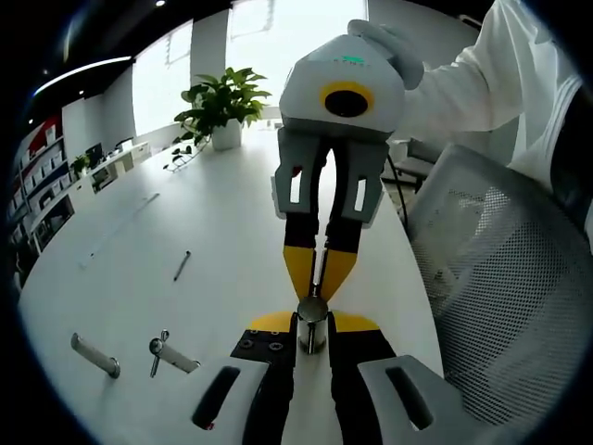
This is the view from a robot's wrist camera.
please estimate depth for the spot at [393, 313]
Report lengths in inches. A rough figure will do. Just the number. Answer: 7
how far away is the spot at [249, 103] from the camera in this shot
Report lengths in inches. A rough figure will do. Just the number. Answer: 28
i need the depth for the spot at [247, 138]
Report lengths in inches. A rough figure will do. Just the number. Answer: 35
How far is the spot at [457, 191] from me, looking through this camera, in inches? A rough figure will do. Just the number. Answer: 9
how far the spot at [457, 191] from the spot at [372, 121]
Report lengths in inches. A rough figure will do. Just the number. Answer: 9
